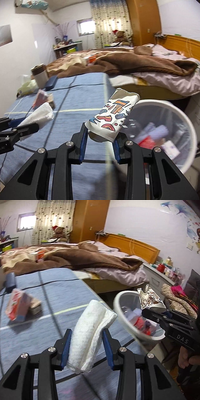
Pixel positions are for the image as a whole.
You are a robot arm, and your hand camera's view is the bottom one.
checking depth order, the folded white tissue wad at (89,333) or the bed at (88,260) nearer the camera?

folded white tissue wad

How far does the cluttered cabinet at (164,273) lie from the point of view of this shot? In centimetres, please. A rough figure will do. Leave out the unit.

68

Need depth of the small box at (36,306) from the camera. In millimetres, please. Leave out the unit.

204

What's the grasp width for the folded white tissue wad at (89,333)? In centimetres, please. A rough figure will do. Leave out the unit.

4

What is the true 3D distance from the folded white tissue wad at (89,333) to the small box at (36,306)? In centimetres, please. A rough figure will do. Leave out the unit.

16

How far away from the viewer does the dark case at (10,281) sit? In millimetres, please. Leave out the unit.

274

